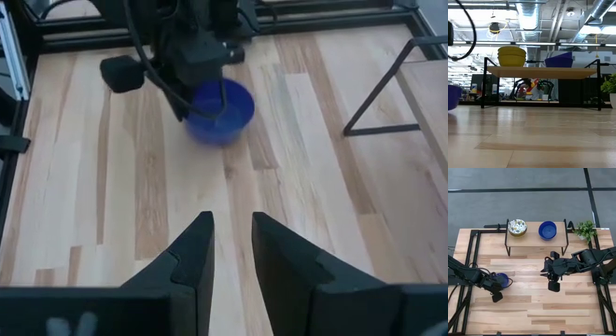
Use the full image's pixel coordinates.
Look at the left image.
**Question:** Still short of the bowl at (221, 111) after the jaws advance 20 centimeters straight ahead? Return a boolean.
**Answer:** True

